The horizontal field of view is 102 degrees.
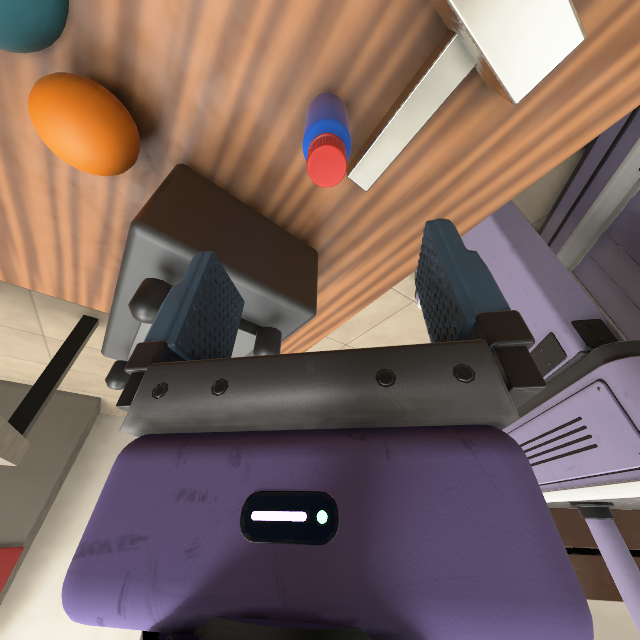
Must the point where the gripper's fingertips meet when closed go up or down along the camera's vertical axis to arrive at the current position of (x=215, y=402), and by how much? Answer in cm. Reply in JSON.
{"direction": "down", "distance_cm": 4.7}

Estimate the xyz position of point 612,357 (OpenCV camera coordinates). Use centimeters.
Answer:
(34.4, 4.4, 30.3)

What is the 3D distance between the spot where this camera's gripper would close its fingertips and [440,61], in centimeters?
16.1

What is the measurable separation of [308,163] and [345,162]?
21 mm

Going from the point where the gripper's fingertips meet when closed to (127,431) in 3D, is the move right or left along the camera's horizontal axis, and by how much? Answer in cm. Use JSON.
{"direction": "left", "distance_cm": 4.9}

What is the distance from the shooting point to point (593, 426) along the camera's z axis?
12.68 inches

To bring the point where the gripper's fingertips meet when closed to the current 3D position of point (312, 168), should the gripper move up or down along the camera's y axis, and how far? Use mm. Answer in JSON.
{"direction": "up", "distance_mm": 63}

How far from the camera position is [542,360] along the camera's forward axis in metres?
0.406

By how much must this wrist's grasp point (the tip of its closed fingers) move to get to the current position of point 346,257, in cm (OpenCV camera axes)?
(3.2, -5.0, 18.4)

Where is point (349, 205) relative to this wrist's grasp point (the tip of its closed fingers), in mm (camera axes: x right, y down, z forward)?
(30, -89, 131)

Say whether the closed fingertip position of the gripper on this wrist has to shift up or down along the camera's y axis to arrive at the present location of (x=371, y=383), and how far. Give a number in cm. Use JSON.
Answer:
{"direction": "down", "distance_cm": 4.1}

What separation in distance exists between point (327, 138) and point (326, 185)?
24 millimetres

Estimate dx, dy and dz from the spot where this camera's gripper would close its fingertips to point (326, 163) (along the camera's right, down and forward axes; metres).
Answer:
(0.004, -0.064, 0.020)

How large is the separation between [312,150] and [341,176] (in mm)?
22

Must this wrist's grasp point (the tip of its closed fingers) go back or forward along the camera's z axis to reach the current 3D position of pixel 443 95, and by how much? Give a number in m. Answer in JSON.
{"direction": "forward", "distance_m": 0.048}

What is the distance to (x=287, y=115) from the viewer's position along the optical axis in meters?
0.201

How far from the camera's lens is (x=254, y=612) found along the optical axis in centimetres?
4.3

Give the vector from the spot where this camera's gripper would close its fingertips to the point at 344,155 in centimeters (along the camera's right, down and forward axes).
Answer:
(1.4, -6.7, 1.7)

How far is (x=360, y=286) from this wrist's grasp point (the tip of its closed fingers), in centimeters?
23.2

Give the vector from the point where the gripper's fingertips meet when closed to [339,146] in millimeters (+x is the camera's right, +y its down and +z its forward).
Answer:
(11, -72, 18)
